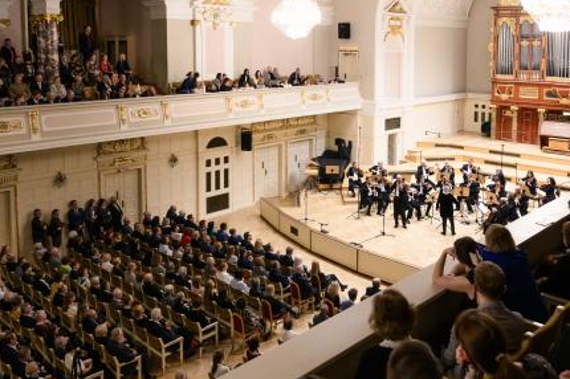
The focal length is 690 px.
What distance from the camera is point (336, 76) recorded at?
77.0 feet

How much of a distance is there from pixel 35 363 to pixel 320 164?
13545 millimetres

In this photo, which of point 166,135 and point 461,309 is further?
point 166,135

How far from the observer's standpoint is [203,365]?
1102cm

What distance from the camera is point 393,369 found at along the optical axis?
248 centimetres

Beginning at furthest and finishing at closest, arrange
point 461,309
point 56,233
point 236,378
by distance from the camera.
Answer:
point 56,233, point 461,309, point 236,378

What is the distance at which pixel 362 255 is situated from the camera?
1525 cm

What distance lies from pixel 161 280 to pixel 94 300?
1.56 m

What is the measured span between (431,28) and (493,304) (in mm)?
23012

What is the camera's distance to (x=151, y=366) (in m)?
11.0

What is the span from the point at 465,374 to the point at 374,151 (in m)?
20.2

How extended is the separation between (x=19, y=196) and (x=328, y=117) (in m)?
11.5

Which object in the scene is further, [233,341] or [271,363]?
[233,341]

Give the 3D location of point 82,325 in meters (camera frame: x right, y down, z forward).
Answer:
(-3.12, 2.10, 10.64)

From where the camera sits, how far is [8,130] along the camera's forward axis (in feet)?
46.1

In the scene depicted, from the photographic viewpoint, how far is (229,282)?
41.2 feet

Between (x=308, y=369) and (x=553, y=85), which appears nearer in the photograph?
(x=308, y=369)

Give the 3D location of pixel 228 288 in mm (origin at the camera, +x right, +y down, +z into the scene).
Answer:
(-1029, 1808, 12549)

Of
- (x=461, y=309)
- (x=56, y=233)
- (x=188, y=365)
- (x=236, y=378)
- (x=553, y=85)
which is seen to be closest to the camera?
(x=236, y=378)

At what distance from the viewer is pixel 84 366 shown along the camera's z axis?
9623mm

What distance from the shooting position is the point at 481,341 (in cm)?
259

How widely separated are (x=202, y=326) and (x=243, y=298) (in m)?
1.14

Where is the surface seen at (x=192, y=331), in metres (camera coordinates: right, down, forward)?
(-1.51, 2.34, 11.26)
